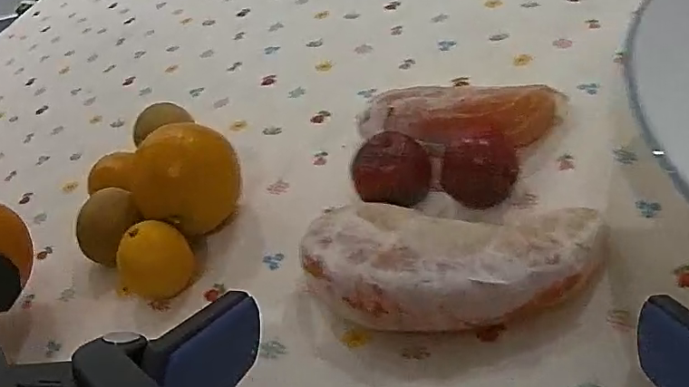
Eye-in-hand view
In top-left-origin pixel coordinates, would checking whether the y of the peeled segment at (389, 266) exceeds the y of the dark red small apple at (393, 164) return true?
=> Yes
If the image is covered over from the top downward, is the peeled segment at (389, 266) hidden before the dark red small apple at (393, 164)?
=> No
